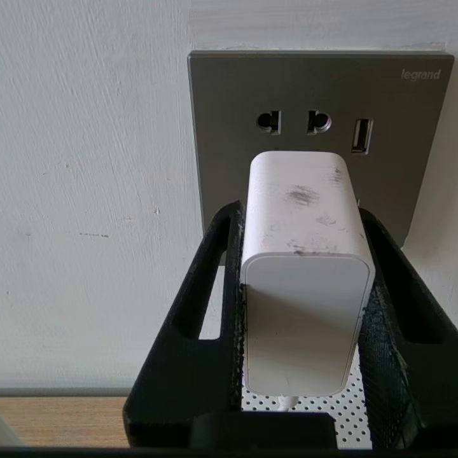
[request] Check the length of the adapter at pixel column 305, row 254. In inches, please.
[reply] Roughly 2.8 inches.
[request] Let me check the distance from the adapter at pixel column 305, row 254 to the wall socket at pixel column 319, row 95. In inches, please.
[reply] Roughly 2.8 inches.
[request] nearer the camera? the adapter at pixel column 305, row 254 or the wall socket at pixel column 319, row 95
[reply] The adapter.
[request] How much is the width of the adapter at pixel column 305, row 254? In inches, please.
[reply] Roughly 1.2 inches.
